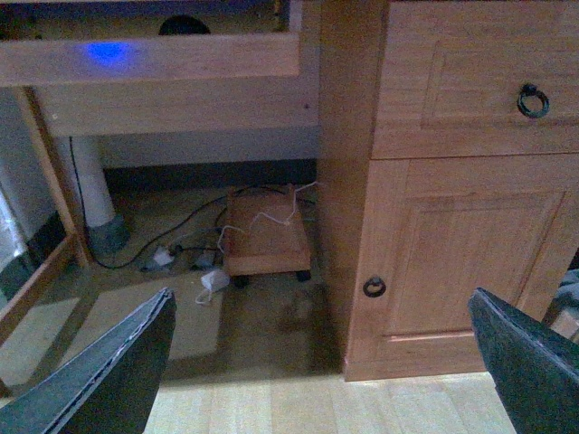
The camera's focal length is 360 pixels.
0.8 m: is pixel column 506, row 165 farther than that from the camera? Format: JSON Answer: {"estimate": false}
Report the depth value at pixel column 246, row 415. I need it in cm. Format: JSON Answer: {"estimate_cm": 71.8}
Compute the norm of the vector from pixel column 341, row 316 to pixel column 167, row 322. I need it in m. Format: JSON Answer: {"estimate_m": 0.705}
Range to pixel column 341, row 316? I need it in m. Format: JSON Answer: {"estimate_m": 0.762}
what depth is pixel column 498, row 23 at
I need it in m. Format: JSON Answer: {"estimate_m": 0.429}
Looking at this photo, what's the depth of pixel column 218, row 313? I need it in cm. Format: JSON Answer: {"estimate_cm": 97.2}
